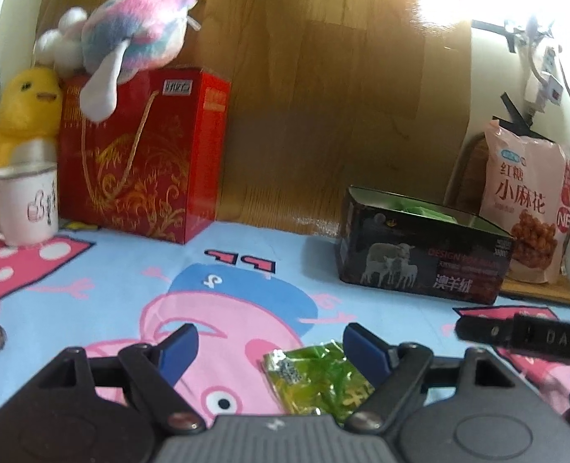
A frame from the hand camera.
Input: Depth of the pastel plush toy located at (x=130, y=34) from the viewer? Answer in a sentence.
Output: The distance between the lens and the pastel plush toy located at (x=130, y=34) is 9.9 inches.
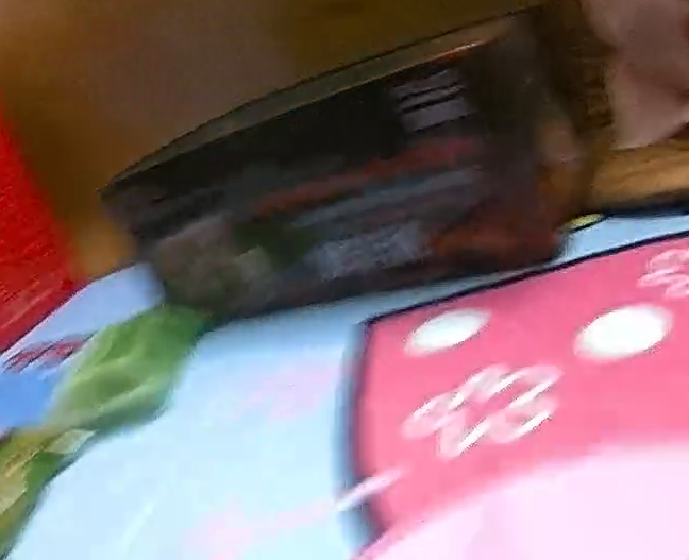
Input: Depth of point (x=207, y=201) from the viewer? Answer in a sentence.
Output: The distance between the lens and point (x=207, y=201) is 13.5 inches.
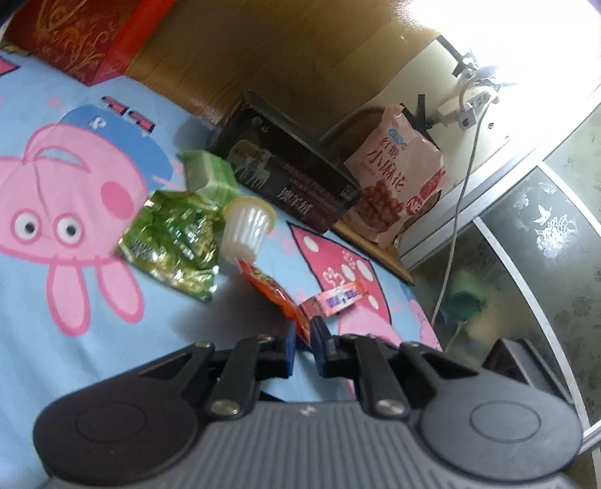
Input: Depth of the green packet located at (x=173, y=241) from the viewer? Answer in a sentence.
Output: The distance between the lens and the green packet located at (x=173, y=241) is 6.9 inches.
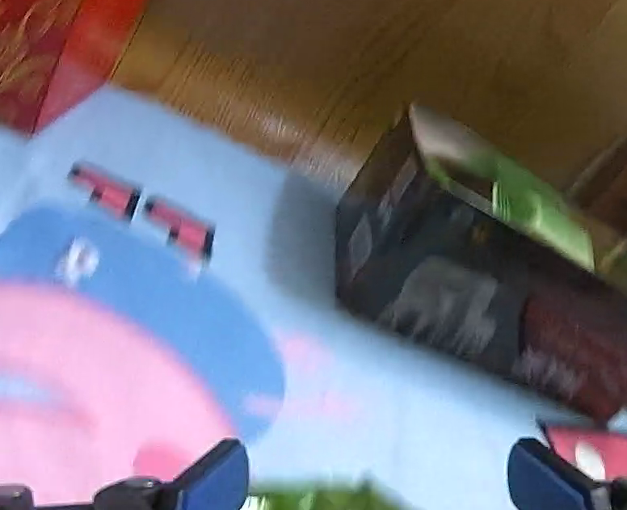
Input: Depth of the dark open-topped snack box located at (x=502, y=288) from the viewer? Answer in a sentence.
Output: The distance between the lens and the dark open-topped snack box located at (x=502, y=288) is 11.2 inches.
